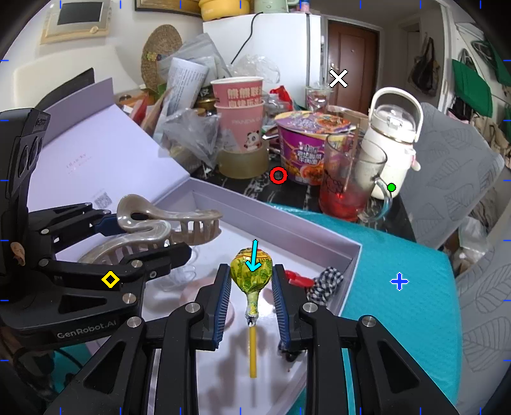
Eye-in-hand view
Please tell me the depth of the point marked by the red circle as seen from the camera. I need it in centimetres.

Somewhere near 36.5 cm.

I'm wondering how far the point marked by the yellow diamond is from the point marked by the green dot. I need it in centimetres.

About 38.1 cm apart.

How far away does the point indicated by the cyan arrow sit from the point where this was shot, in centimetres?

Around 10.7 cm.

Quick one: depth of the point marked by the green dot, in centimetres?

Looks like 27.4 cm.

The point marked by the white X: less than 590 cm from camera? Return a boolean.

true

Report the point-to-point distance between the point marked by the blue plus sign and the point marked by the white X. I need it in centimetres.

About 372.4 cm, straight-line.

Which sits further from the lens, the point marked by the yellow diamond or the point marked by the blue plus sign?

The point marked by the blue plus sign sits farther back.

